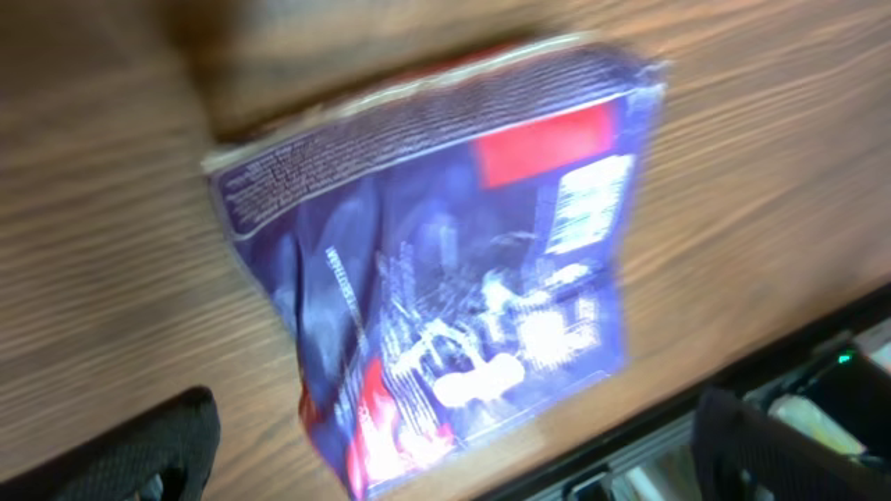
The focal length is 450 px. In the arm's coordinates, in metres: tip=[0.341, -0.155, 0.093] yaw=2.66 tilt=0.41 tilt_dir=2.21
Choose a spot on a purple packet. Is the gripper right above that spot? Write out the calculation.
Purple packet: pixel (425, 208)
Going straight down, the gripper lands at: (389, 285)
Error right in the picture ≈ 0.011 m
Error up in the picture ≈ 0.023 m
Picture right, in the arm's axes = (cos(yaw), sin(yaw)) = (cos(2.66), sin(2.66)) = (-0.886, 0.463)
Picture up, in the arm's axes = (-sin(yaw), cos(yaw)) = (-0.463, -0.886)
Move = error right · picture right + error up · picture up = 0.011 · (-0.886, 0.463) + 0.023 · (-0.463, -0.886) = (-0.020, -0.015) m
Target = tip + move = (0.341, -0.155) + (-0.020, -0.015) = (0.321, -0.170) m
Length of the move = √((-0.020)² + (-0.015)²) = 0.025 m
Lined up (within 0.02 m)? 0.025 ≥ 0.02, so no
